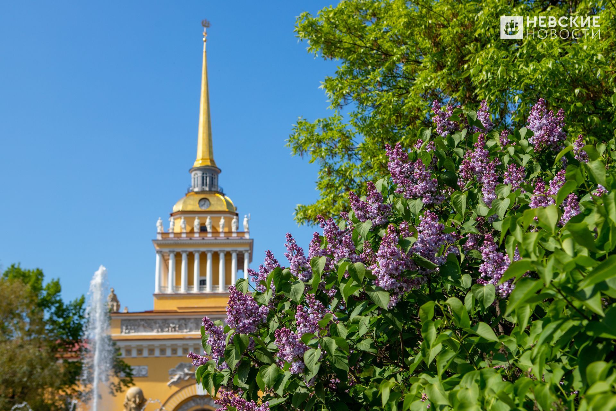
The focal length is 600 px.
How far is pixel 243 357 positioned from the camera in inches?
139

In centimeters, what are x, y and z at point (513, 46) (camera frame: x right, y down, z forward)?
(329, -254, 957)

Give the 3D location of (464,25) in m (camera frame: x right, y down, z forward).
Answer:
(2.84, -3.27, 10.90)

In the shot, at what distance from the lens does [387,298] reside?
2.95 metres

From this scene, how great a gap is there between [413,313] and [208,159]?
172 feet

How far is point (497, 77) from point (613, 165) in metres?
4.18

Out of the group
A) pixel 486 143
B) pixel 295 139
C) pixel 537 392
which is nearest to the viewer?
pixel 537 392

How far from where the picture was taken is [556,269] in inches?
79.4

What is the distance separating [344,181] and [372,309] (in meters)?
9.55

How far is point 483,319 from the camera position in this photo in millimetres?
3291

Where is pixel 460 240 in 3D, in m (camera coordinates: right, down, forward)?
(0.91, 0.21, 3.57)

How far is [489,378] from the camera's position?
234 centimetres

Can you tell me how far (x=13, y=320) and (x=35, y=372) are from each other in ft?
10.3

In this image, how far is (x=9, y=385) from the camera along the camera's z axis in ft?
87.9

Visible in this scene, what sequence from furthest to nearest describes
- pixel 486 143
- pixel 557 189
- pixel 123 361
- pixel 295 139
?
pixel 123 361, pixel 295 139, pixel 486 143, pixel 557 189

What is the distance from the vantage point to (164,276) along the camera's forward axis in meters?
48.7

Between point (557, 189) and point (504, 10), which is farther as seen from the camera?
point (504, 10)

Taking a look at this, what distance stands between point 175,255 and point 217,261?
3378mm

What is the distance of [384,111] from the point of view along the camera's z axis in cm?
1120

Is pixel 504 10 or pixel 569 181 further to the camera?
pixel 504 10

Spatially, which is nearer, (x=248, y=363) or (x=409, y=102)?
(x=248, y=363)

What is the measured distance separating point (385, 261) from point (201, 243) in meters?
45.6

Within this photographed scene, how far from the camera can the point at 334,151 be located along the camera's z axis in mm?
12805
